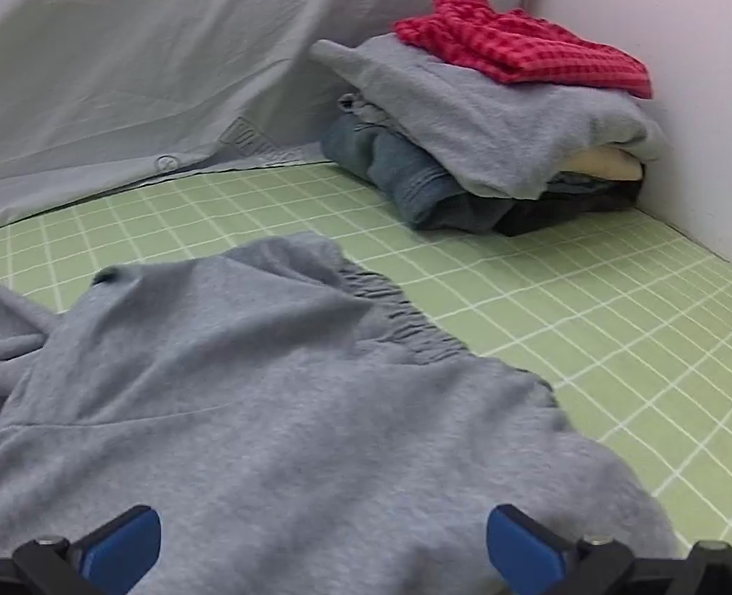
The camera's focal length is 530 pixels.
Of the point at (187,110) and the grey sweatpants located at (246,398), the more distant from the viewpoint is the point at (187,110).
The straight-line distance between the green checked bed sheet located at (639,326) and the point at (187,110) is 20.7 inches.
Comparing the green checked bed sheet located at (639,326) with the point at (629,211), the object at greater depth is the point at (629,211).
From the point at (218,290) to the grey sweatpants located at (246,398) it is 3.3 inches.
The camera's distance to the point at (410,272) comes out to 16.9 inches.
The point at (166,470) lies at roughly 8.6 inches from the camera.
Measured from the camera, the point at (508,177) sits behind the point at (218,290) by 3.7 inches.
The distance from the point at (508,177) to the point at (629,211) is 13.5 inches.
